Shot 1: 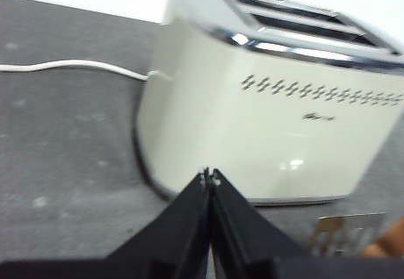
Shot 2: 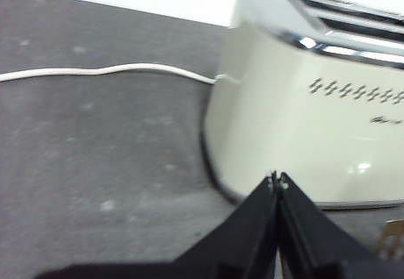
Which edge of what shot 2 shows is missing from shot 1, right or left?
left
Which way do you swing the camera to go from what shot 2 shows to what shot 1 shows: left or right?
right
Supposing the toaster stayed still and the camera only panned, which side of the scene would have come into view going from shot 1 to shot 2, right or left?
left
